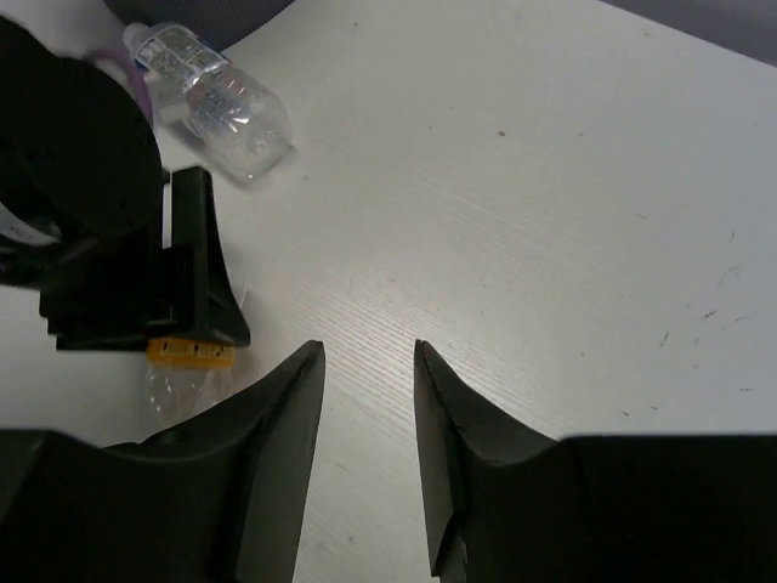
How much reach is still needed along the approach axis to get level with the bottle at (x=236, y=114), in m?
Along where the gripper points, the separation between its tips and the bottle at (x=236, y=114) is 0.287 meters.

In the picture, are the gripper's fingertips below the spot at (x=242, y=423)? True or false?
False.

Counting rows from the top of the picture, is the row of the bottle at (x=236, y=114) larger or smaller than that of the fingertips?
The row number is smaller for the bottle at (x=236, y=114).

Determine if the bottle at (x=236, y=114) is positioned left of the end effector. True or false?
true

